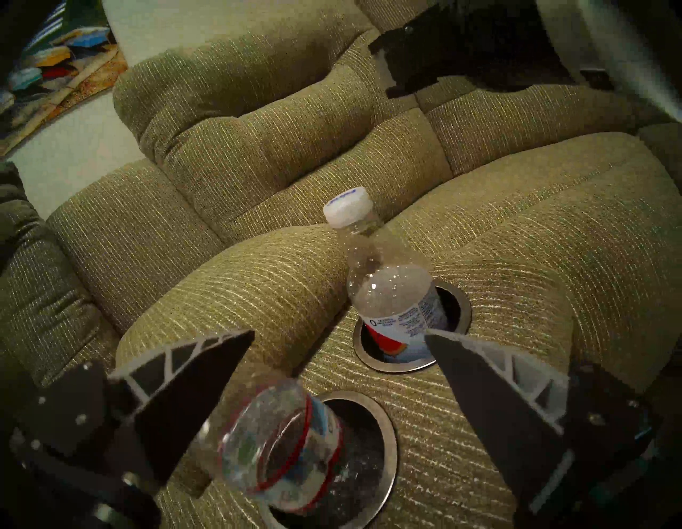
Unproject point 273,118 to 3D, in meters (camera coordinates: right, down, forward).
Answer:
(-0.150, -0.332, 0.568)

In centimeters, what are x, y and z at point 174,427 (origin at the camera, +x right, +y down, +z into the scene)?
(-4.7, 4.6, 6.4)

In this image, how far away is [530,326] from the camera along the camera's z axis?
0.171 metres

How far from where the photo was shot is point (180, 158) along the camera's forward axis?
52.8cm

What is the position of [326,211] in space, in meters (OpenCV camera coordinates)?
(-0.009, -0.037, 0.184)

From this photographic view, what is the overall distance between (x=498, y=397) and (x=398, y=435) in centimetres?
10.8

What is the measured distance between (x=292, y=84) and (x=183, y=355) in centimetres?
74.0

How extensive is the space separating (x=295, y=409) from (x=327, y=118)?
24.94 inches

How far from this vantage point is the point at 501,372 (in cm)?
6.9

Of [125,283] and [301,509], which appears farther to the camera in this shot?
[125,283]

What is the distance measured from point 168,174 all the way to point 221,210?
17.6cm

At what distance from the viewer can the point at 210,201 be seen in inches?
21.77

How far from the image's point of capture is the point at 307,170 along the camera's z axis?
24.69 inches

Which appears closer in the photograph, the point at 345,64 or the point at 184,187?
the point at 184,187

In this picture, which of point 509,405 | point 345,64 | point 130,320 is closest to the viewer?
point 509,405

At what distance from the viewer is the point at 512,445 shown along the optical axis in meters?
0.059

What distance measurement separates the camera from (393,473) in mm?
132

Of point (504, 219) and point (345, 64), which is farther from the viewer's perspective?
point (345, 64)

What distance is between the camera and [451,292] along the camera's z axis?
0.764ft

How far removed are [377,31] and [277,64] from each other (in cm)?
31.3

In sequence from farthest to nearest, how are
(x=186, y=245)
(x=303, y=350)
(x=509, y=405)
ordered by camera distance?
(x=186, y=245), (x=303, y=350), (x=509, y=405)

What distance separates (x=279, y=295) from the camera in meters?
0.244

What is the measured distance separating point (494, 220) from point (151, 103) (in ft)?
2.406
